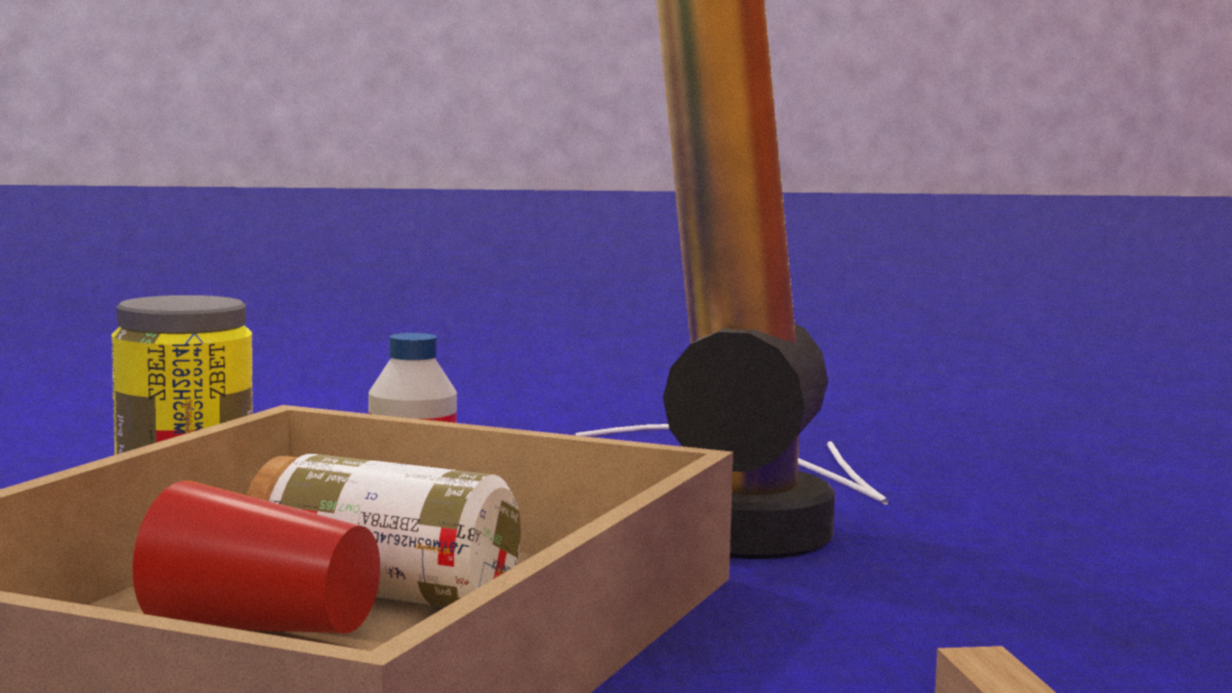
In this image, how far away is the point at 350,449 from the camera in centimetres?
106.1

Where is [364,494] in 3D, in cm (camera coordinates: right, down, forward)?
(-13.2, 7.8, 90.2)

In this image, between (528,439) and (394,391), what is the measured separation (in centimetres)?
11.2

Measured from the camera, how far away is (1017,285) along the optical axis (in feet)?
8.239

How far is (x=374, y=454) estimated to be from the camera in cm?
105.5

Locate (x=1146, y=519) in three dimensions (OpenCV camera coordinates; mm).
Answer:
(356, 116, 1151)

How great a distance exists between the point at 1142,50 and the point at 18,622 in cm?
445.1

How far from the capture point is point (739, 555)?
3.381 feet

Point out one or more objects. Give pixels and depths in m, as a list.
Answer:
- cup [252,563]: 0.822 m

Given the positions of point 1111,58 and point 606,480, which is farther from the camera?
point 1111,58

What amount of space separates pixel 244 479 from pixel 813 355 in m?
0.358

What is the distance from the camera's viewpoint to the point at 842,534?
109.4cm

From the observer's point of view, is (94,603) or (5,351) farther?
(5,351)

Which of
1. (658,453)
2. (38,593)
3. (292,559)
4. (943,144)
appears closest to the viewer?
(292,559)

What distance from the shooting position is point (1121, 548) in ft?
3.531

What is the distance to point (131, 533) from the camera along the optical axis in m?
0.937

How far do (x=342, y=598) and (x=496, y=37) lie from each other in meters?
3.666

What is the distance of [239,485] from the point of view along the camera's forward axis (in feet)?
3.380
